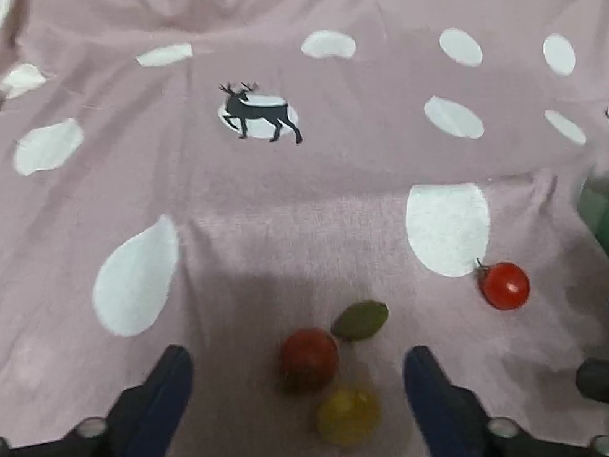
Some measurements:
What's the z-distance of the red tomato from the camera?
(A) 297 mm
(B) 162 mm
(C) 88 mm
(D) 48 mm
(B)
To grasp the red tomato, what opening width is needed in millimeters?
28 mm
